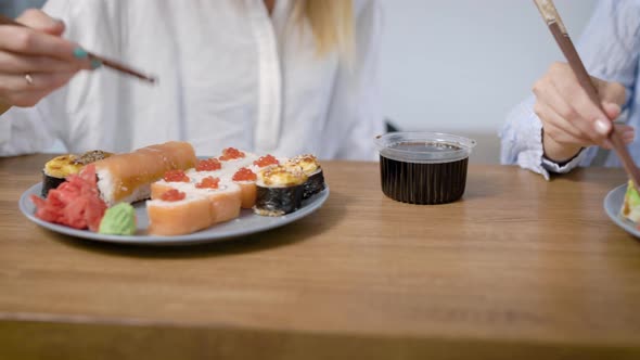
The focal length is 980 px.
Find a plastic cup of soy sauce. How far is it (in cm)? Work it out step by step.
Pixel: (423, 166)
Opposite edges: (380, 164), (466, 167)
Apparent span = sqrt((466 - 380)**2 + (167 - 164)**2) = 86 px
True span ~ 7.0 cm
Distance from the camera = focal length * true span / apparent span = 980 * 7.0 / 86 = 79.8 cm
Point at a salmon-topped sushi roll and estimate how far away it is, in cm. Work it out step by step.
Pixel: (140, 170)
Opposite edges: (98, 188), (192, 149)
Apparent span = sqrt((192 - 98)**2 + (188 - 149)**2) = 102 px
True span ~ 7.9 cm
Distance from the camera = focal length * true span / apparent span = 980 * 7.9 / 102 = 75.9 cm
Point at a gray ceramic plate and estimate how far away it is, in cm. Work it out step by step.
Pixel: (196, 238)
Opposite edges: (32, 220), (324, 201)
Apparent span = sqrt((324 - 32)**2 + (220 - 201)**2) = 293 px
True span ~ 21.3 cm
Distance from the camera = focal length * true span / apparent span = 980 * 21.3 / 293 = 71.2 cm
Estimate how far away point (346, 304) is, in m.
0.616
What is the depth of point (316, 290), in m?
0.633
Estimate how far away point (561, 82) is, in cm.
77.4
